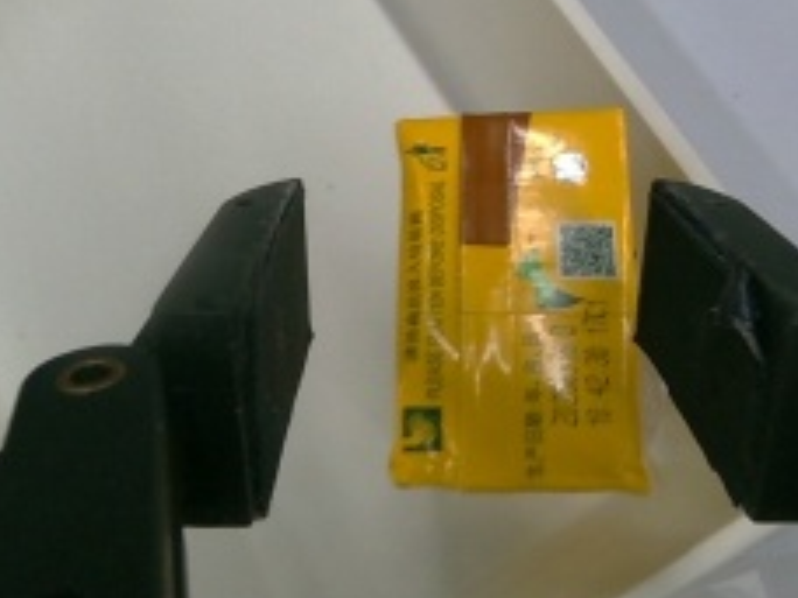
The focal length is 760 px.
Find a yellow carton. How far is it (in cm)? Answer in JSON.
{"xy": [519, 396], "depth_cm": 11.8}
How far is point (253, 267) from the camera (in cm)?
8.0
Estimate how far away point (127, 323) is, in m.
0.237
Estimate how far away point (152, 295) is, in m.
0.239
